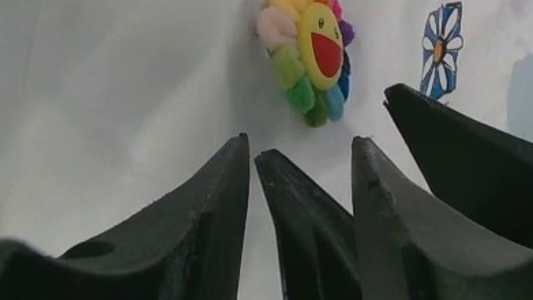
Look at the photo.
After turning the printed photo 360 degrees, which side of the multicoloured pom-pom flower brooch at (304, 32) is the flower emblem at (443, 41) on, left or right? right
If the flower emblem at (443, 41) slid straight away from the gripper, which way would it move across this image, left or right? right
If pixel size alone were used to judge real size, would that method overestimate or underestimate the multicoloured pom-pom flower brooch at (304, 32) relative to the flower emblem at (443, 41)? overestimate
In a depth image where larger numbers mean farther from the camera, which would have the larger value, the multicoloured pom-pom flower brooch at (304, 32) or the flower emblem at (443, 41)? the flower emblem
